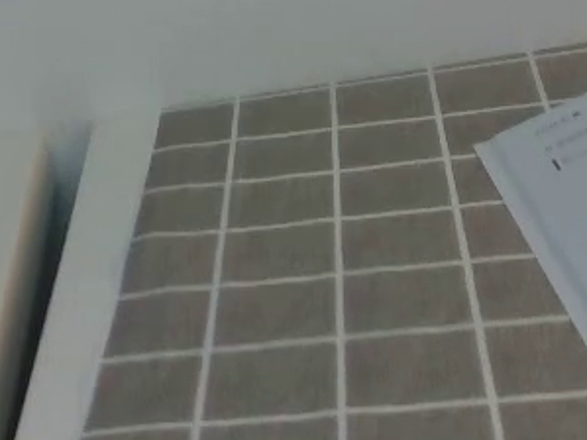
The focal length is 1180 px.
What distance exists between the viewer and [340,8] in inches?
23.72

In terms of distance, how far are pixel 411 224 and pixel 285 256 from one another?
57 millimetres

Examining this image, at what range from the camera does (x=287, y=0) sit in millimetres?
600

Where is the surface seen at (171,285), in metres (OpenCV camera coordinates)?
(-0.053, 0.029, 0.512)

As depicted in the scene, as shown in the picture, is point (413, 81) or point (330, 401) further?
point (413, 81)

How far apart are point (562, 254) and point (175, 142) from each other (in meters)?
0.223

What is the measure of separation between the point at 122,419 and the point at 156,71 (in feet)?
0.770

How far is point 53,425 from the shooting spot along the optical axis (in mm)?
450

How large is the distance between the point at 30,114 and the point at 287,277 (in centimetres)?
21.2

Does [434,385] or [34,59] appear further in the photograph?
[34,59]

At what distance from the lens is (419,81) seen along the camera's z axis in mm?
625

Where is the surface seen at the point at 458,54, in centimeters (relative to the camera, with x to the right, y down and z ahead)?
(8.6, -8.7, 61.9)

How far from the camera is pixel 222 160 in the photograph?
0.594 meters

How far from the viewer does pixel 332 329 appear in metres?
0.470

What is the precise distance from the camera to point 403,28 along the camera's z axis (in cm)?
61.0

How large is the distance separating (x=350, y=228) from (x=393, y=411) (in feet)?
0.392

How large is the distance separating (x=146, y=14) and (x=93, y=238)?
126 millimetres

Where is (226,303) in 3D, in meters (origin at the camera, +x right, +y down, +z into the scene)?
(-0.028, 0.035, 0.495)

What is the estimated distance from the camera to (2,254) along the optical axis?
1.829 ft

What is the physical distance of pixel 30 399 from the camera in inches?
18.41

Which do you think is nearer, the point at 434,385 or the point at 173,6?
the point at 434,385
